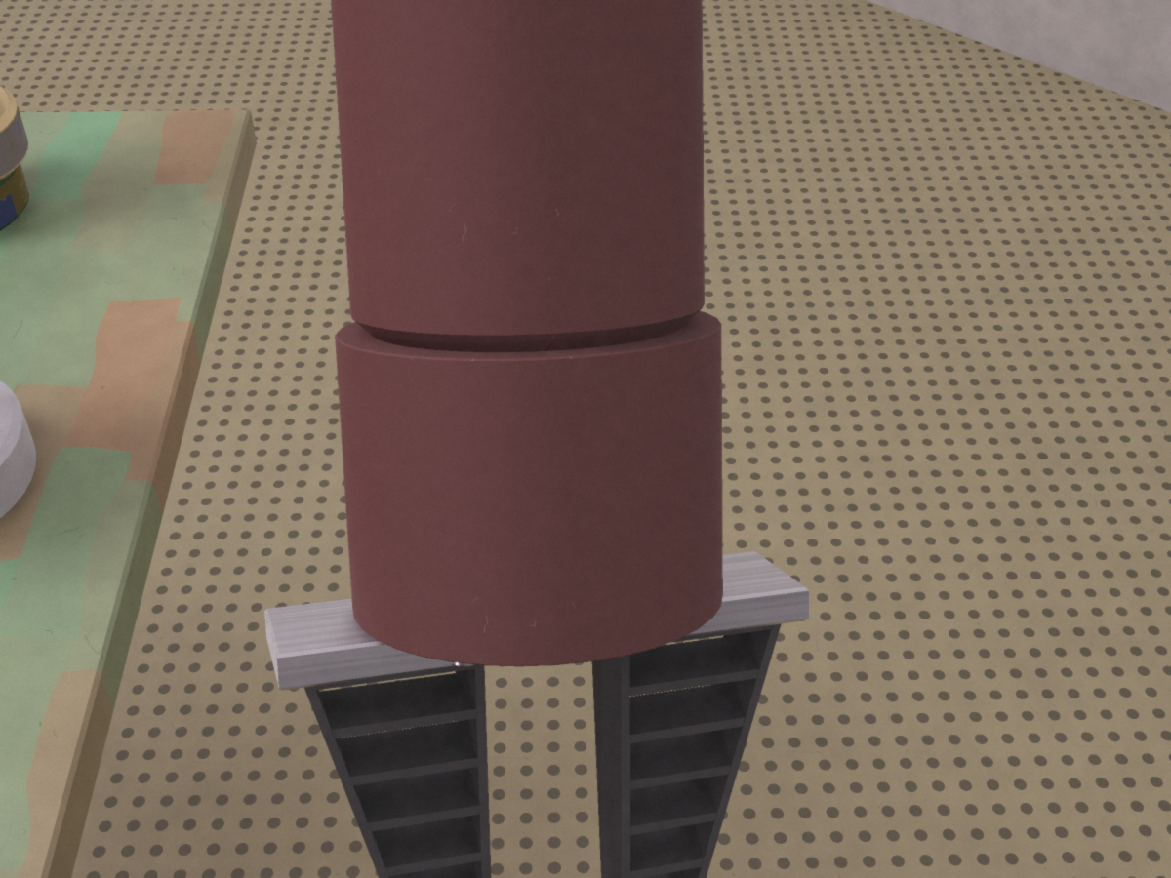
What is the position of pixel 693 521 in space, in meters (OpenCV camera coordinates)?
(0.017, 0.013, 0.227)

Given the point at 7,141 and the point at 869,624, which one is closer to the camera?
the point at 7,141

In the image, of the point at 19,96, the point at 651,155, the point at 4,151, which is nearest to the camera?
the point at 651,155

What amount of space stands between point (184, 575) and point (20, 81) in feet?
4.19

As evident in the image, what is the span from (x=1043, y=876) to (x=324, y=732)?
1.44m

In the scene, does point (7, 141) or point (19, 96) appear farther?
point (19, 96)

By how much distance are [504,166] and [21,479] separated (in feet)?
1.98

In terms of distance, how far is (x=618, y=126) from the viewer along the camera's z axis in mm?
208

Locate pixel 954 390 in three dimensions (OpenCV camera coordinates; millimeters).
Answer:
(512, -67, 2056)

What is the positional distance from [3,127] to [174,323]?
0.533 feet

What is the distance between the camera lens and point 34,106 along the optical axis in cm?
259.3

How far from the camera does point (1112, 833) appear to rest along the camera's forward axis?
1.55m

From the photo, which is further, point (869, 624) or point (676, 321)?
point (869, 624)

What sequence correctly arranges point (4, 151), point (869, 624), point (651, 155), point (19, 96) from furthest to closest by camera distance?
point (19, 96)
point (869, 624)
point (4, 151)
point (651, 155)

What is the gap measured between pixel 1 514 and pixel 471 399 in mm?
591

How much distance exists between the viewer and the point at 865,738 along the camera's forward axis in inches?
64.60

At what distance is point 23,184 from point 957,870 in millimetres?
1122

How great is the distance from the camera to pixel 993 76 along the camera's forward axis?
2.67 metres

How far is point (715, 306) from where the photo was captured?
219.0 cm

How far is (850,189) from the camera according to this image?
7.900ft

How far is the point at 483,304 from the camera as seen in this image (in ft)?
0.69

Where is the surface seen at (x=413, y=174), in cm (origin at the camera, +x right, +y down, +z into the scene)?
(-2.4, -3.7, 20.9)

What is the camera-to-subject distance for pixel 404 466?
0.22m
